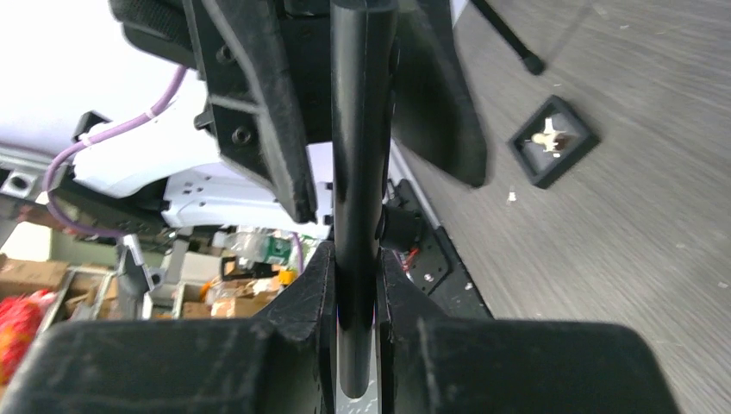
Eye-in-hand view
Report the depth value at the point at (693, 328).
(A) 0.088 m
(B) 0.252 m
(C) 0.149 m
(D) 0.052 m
(B) 0.252 m
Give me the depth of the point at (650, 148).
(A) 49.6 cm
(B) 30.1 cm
(B) 30.1 cm
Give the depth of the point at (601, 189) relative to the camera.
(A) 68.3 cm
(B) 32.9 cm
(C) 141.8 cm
(B) 32.9 cm
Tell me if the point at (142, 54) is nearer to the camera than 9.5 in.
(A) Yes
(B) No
(B) No
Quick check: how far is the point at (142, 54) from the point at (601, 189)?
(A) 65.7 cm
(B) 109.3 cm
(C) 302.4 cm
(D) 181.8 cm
(A) 65.7 cm
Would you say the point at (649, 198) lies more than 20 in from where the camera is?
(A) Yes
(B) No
(B) No
